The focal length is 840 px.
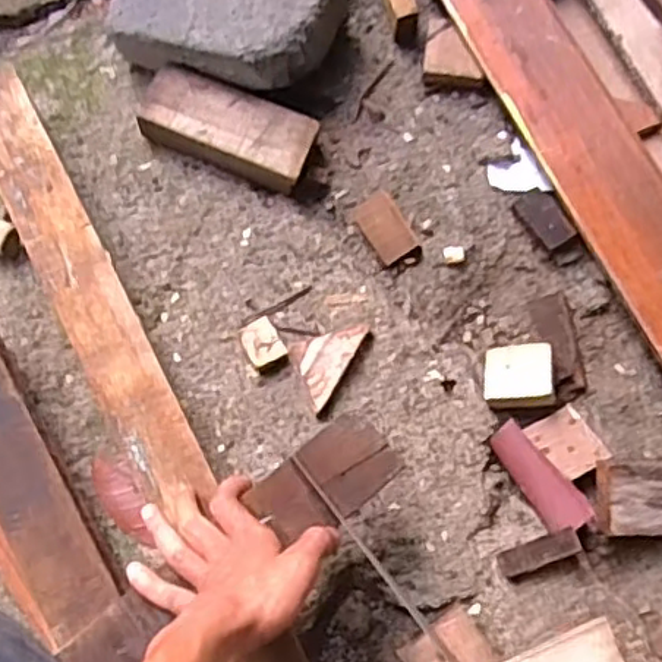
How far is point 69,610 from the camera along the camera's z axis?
60.6cm

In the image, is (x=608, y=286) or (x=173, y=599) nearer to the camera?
(x=173, y=599)

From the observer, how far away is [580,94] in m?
0.74

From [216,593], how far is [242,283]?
325 mm

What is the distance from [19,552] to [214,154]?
37.9 centimetres

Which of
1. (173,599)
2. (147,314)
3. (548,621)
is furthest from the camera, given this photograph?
(147,314)

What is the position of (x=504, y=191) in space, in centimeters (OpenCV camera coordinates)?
(16.1, -13.0, 77.8)

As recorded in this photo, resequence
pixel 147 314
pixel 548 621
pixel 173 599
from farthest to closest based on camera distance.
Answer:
pixel 147 314 → pixel 548 621 → pixel 173 599

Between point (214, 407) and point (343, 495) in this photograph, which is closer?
point (343, 495)

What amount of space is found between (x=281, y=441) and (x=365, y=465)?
146 mm

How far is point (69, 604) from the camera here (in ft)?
1.99

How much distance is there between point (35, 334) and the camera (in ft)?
2.44

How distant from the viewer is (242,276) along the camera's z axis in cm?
75.6

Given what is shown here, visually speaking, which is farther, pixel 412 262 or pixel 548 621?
pixel 412 262

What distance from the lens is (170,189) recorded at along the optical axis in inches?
30.65

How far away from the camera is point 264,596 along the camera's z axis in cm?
49.3

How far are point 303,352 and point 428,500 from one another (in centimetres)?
16.4

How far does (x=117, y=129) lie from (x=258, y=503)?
406mm

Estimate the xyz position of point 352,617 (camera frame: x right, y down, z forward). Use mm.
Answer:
(18, 237, 693)

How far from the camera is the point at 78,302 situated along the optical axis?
26.17 inches

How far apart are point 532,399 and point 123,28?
0.48 metres

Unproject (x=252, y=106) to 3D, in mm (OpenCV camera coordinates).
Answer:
(-71, -205, 760)

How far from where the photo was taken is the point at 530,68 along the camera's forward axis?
76.0cm
